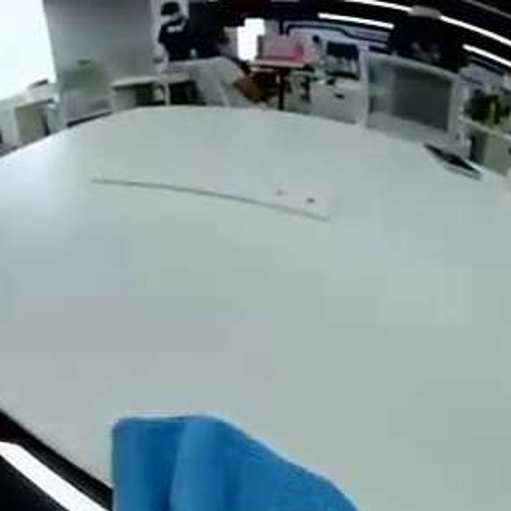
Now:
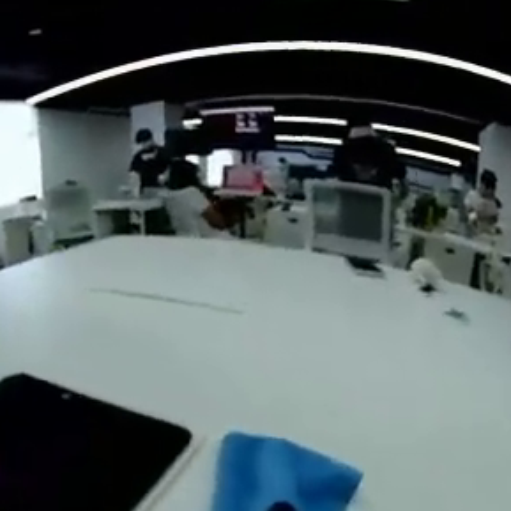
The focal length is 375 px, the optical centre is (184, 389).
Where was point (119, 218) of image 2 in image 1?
[141, 93]
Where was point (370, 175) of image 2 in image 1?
[432, 58]
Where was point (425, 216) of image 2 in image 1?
[486, 112]
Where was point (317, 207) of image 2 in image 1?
[372, 83]
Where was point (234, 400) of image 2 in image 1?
[335, 449]
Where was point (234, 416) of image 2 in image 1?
hidden
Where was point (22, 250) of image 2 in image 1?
[36, 134]
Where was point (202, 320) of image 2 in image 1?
[257, 231]
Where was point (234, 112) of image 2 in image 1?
out of view
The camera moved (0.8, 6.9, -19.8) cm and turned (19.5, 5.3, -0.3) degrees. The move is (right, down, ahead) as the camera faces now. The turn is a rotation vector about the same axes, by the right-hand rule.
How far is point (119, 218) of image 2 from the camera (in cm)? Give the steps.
Match in image 1: (141, 93)
Lens distortion: too large to triangulate
Depth: about 420.0 cm
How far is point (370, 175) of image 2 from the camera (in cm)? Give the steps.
Match in image 1: (432, 58)
Lens distortion: too large to triangulate
Depth: about 179.3 cm
